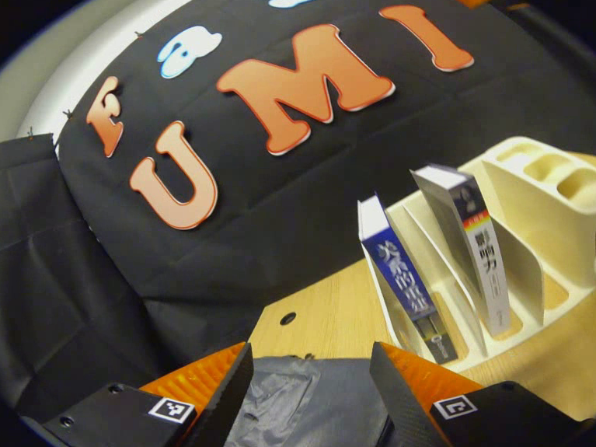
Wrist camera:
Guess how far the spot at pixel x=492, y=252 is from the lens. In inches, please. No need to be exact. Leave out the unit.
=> 8
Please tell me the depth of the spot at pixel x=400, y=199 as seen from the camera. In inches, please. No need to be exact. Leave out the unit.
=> 25
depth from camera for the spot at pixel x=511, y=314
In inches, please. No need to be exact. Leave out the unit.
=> 9
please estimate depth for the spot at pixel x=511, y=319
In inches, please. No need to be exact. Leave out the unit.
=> 9
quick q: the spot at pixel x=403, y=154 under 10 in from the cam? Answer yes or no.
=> No.
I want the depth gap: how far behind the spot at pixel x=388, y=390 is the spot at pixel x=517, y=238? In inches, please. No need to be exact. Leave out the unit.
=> 4
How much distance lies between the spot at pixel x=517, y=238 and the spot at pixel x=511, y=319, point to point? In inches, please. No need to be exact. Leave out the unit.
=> 6
